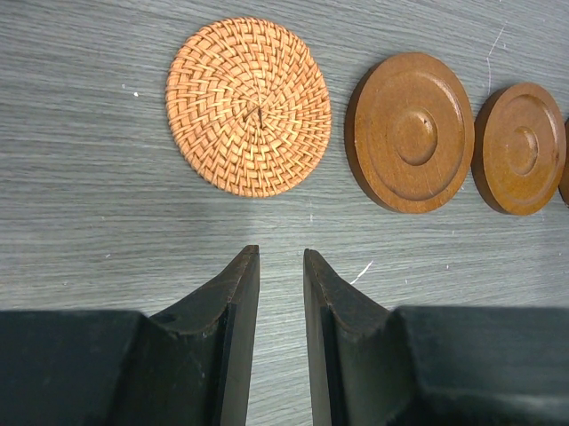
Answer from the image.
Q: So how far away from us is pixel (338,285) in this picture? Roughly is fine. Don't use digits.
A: Ten centimetres
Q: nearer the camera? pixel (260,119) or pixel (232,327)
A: Pixel (232,327)
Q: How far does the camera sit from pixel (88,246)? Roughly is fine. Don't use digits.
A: Seventeen centimetres
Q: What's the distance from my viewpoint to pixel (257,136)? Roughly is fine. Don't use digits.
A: Twenty centimetres
